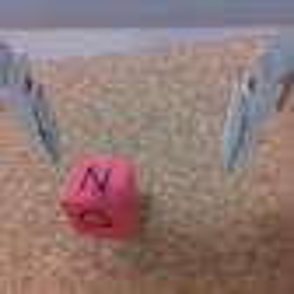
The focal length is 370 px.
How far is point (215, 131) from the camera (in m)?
0.290
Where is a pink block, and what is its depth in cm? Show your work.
Pixel: (103, 197)
Endpoints: (101, 159), (101, 236)
Apparent size = 236 - 159 = 77 px
Real size: about 4.7 cm
Distance from the camera = focal length * real size / apparent size = 370 * 4.7 / 77 = 22.6 cm
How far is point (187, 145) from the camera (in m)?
0.283
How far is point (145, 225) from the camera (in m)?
0.233
